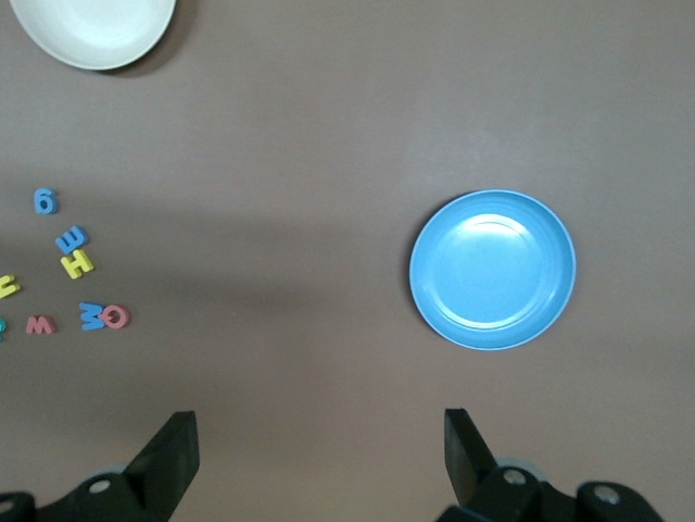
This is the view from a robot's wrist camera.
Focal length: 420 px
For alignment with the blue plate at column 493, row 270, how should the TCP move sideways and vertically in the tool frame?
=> right by 19.3 centimetres, up by 0.9 centimetres
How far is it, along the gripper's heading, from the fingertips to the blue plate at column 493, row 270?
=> 36.0 centimetres
